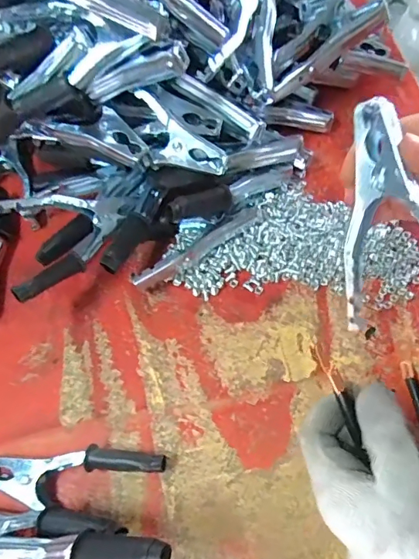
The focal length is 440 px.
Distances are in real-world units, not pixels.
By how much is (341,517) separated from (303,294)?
21.7 centimetres

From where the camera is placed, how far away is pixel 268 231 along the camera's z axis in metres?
0.434

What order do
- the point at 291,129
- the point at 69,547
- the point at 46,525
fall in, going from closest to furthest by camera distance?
1. the point at 69,547
2. the point at 46,525
3. the point at 291,129

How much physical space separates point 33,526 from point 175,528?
10.0cm

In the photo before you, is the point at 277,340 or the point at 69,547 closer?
the point at 69,547

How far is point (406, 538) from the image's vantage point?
0.678 feet

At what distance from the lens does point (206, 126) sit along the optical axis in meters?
0.429

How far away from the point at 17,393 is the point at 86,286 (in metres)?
0.117

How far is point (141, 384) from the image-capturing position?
1.277 ft

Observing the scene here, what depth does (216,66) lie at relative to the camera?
0.399m

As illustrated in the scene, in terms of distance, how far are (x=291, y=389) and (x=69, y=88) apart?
301 millimetres

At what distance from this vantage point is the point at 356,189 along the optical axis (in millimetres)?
269

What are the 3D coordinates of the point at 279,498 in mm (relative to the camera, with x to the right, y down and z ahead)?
(55, 172, 322)

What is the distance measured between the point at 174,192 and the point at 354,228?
8.53 inches

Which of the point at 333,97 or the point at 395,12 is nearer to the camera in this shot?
the point at 333,97

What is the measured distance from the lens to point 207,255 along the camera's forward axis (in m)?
0.434

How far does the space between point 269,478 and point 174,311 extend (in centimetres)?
17.5

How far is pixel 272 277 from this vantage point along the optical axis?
419 millimetres

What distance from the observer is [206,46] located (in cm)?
40.2

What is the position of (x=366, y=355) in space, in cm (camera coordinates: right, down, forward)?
(13.9, 6.7, 36.9)

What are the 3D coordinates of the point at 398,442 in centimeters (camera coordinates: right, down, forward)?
(10.8, 9.3, 23.2)

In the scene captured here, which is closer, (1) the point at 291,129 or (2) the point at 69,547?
(2) the point at 69,547

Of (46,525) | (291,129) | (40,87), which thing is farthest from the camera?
(291,129)
